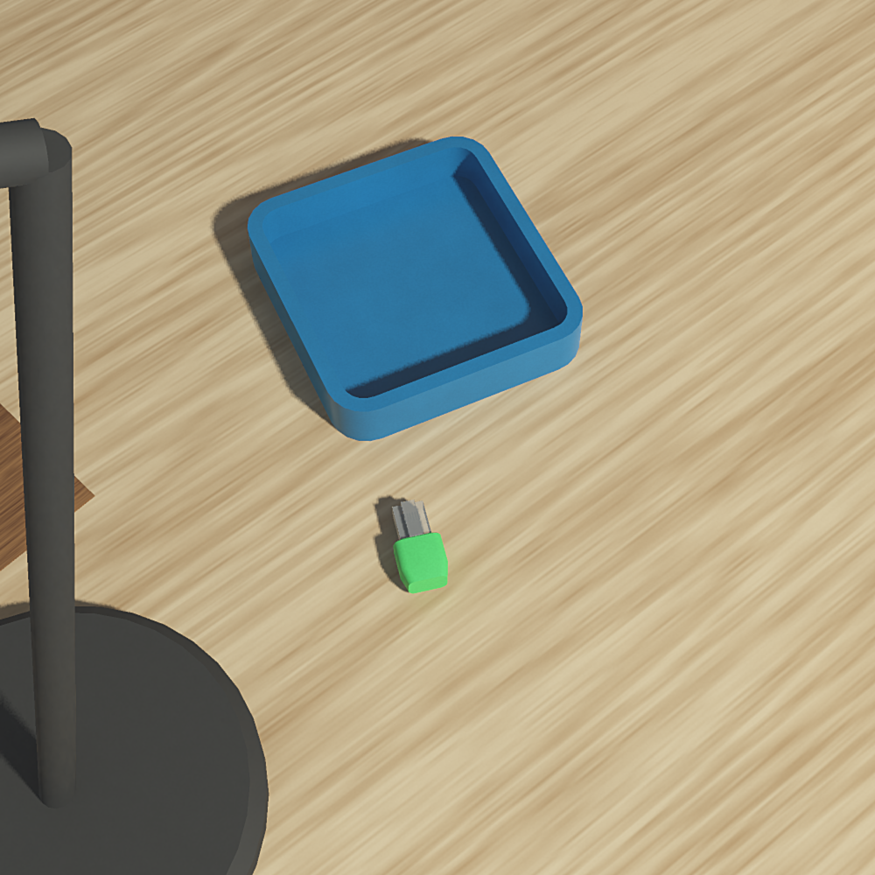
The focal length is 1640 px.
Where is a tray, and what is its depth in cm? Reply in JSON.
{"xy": [414, 287], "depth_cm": 66.3}
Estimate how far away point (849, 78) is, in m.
0.725
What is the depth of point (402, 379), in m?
0.640
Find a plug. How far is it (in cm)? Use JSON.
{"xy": [418, 549], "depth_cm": 59.1}
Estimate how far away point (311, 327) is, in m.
0.631
